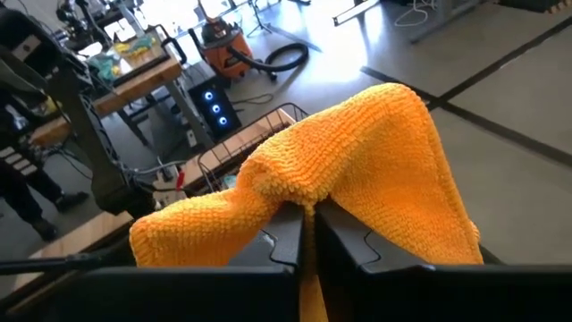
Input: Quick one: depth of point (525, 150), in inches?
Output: 56.0 inches
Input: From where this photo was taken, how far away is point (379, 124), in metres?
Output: 0.107 metres
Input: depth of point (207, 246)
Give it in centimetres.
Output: 10.1 centimetres
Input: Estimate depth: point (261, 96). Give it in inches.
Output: 107.9 inches
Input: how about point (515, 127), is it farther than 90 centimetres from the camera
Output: yes
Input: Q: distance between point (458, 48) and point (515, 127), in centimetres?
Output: 96.9 centimetres
